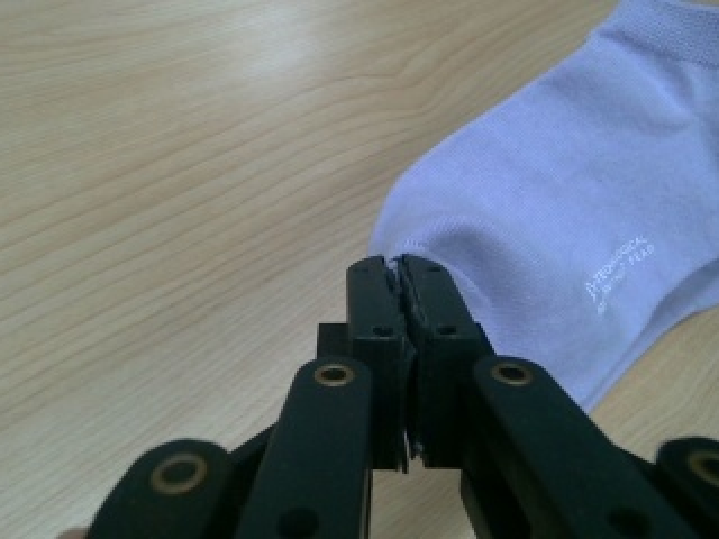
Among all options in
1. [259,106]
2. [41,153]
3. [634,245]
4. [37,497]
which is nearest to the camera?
[37,497]

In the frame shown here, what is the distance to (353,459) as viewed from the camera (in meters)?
0.056

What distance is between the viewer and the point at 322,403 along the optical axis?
6.7 cm

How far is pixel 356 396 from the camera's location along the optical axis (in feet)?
0.224

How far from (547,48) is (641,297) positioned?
191 millimetres

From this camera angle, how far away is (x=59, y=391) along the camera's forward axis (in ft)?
0.508

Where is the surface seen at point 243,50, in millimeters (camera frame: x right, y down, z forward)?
(-60, -113, 249)

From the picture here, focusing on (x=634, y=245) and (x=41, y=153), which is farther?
(x=41, y=153)

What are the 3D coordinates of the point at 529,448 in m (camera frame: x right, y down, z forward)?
(0.020, 0.021, 0.058)

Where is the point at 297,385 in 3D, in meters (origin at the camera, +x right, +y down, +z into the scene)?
(-0.009, 0.017, 0.070)

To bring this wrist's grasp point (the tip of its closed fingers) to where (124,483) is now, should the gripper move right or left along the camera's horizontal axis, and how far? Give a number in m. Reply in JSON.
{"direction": "left", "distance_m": 0.033}

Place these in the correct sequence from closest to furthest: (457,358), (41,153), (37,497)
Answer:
(457,358)
(37,497)
(41,153)

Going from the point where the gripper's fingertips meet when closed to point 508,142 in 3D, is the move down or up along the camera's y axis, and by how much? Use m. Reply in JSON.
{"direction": "up", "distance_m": 0.041}

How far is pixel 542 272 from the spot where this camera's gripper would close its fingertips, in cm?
4.5

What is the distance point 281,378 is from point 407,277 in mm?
87

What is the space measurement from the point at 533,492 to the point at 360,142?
19.5 centimetres

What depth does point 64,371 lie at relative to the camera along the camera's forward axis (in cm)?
15.8

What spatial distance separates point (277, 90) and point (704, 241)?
188 millimetres

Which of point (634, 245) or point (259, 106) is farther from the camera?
point (259, 106)

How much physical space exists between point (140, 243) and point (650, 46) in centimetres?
18.8

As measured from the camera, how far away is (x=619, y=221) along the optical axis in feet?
0.525

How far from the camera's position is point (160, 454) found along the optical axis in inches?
2.35

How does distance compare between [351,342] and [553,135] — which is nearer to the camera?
[351,342]

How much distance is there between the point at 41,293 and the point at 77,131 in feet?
0.259

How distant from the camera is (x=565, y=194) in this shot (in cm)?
15.3

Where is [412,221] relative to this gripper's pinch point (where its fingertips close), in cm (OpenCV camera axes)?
(0.7, -1.4, 0.8)

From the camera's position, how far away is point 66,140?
204 mm
